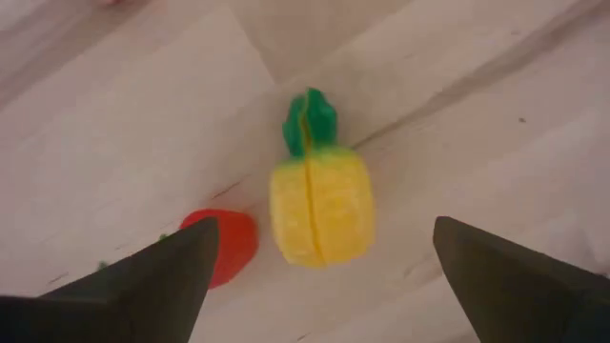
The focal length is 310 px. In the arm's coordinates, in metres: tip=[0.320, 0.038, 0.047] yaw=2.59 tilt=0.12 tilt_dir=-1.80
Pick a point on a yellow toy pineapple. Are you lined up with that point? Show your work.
Yellow toy pineapple: pixel (322, 219)
Where the gripper would land: (329, 207)
Offset right in the picture: about -0.003 m
Offset up in the picture: about -0.005 m
Picture right, in the arm's axes = (cos(yaw), sin(yaw)) = (cos(2.59), sin(2.59)) = (-0.852, 0.524)
Picture up, in the arm's axes = (-sin(yaw), cos(yaw)) = (-0.524, -0.852)
Move = offset right * picture right + offset up * picture up = -0.003 * (-0.852, 0.524) + (-0.005) * (-0.524, -0.852) = (0.005, 0.003) m
Goal = tip + move = (0.320, 0.038) + (0.005, 0.003) = (0.325, 0.041) m
Length of the move = sqrt(0.005^2 + 0.003^2) = 0.006 m
Lined up (within 0.02 m)? 0.006 < 0.02, so yes
